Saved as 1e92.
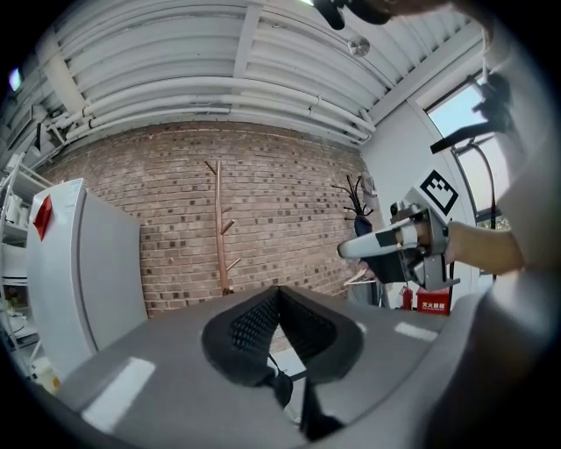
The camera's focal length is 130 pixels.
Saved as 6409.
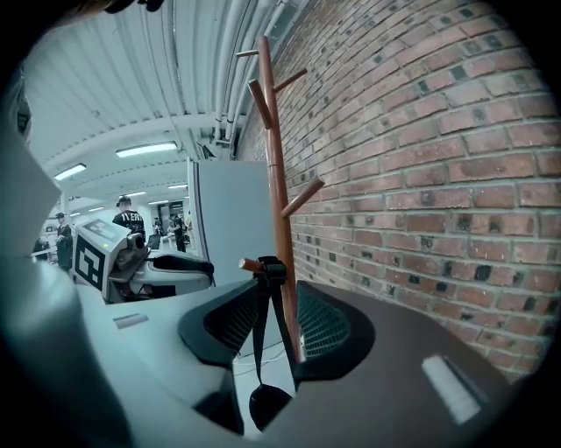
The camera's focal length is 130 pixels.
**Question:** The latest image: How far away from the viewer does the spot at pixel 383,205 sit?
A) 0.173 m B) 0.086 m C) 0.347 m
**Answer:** C

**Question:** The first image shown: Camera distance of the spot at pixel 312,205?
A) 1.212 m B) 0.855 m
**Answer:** A

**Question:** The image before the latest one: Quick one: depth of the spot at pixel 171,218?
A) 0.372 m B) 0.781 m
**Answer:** B

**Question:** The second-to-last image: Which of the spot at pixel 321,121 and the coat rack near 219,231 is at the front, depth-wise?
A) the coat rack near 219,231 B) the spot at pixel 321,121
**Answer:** A

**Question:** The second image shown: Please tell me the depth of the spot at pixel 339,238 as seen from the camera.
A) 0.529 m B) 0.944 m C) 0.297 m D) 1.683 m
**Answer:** A

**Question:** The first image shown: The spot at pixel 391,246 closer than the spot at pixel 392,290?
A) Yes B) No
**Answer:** A

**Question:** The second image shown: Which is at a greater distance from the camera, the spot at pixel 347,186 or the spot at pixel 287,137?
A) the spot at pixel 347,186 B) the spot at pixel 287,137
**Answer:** B

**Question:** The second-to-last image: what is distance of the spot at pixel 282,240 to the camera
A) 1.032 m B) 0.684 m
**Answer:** A

